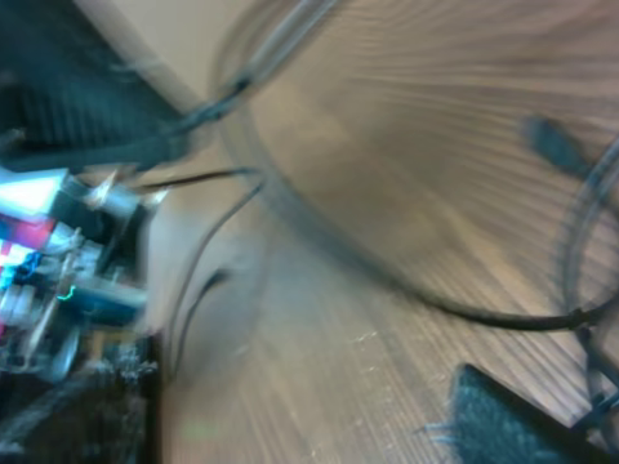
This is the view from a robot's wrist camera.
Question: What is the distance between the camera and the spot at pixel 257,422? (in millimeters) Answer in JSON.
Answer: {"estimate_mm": 300}

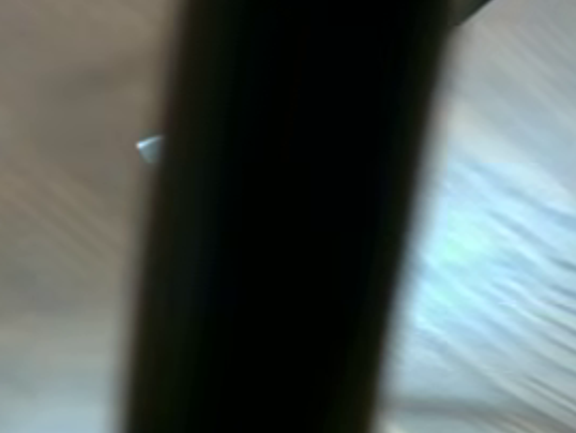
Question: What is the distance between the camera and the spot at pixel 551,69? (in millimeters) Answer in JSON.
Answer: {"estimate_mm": 278}

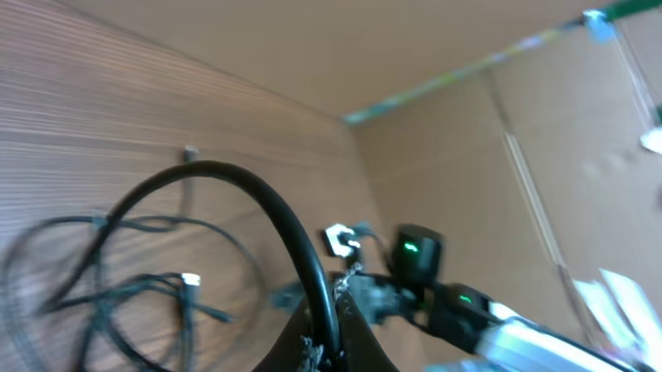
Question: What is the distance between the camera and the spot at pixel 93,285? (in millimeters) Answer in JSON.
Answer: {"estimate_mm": 304}

